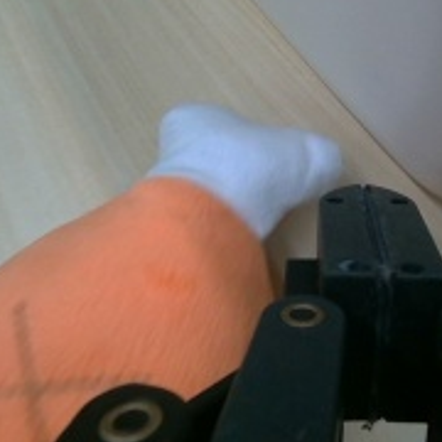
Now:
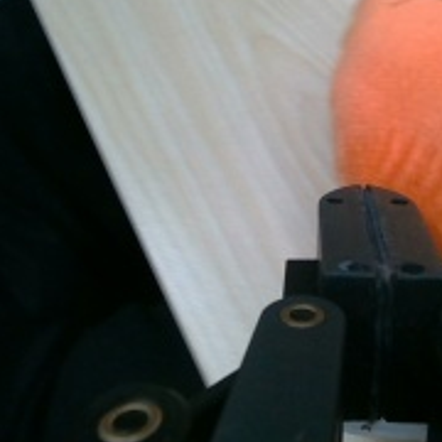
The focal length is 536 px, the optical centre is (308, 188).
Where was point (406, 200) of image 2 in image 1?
moved
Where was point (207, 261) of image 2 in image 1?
out of view
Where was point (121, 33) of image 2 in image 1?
out of view
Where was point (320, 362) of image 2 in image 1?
on the gripper
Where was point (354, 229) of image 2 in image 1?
on the gripper
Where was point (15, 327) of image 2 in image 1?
out of view
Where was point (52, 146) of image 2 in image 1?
out of view
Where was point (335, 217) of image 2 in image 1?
on the gripper
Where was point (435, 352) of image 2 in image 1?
on the gripper
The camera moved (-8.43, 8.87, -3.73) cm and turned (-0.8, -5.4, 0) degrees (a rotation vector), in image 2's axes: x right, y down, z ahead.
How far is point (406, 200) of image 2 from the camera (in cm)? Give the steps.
Same point in image 1: it moved, so can't triangulate
Depth by eye ≈ 9.8 cm
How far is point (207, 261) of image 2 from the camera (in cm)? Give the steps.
Same point in image 1: out of view, so can't triangulate
Depth by eye ≈ 15.9 cm
